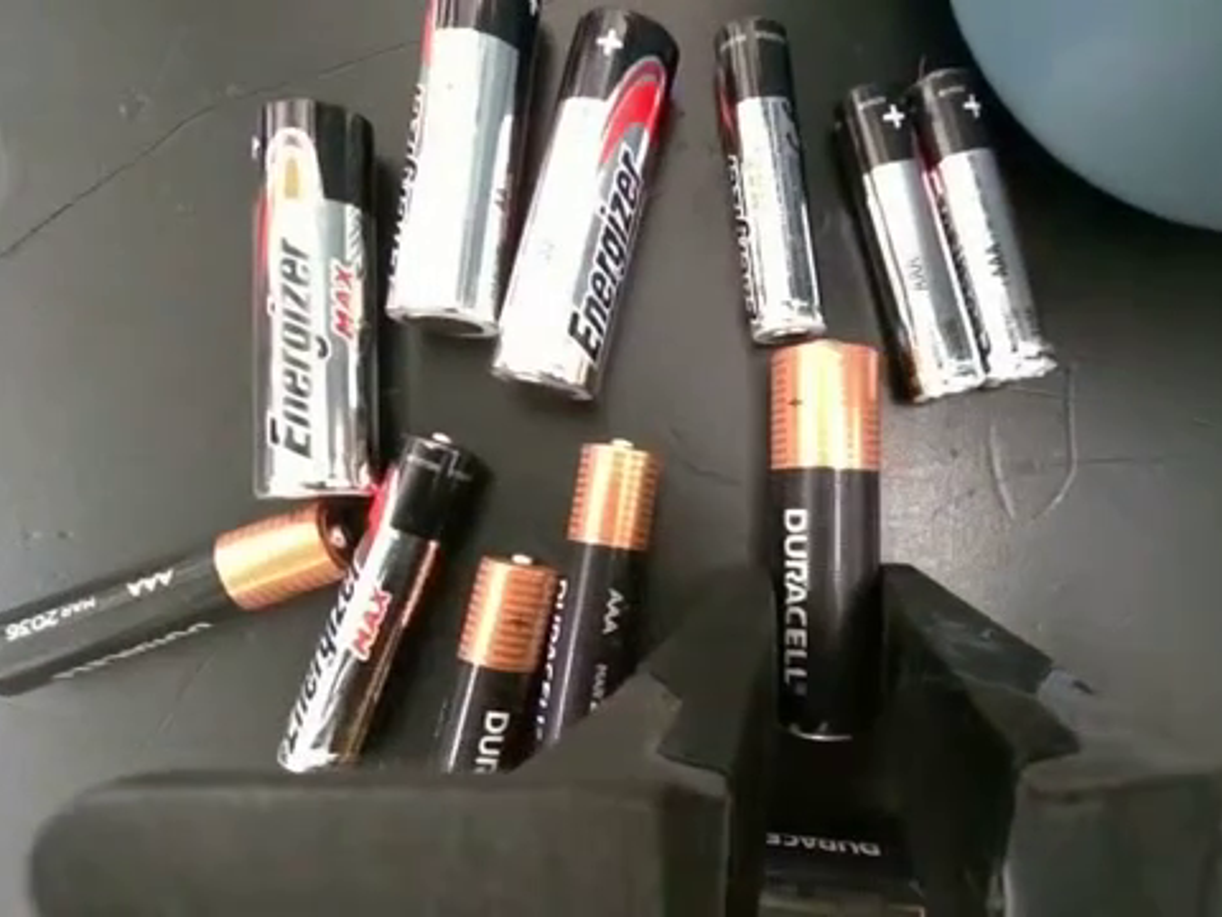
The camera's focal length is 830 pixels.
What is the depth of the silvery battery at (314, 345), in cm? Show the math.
Actual size ~ 5.0 cm
Endpoints: (314, 103), (314, 495)
Size in pixels = 495 - 103 = 392 px
Distance = focal length * actual size / size in pixels = 830 * 5.0 / 392 = 10.6 cm
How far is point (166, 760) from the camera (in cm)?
10.4
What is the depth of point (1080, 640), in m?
0.113
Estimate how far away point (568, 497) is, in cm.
11.0
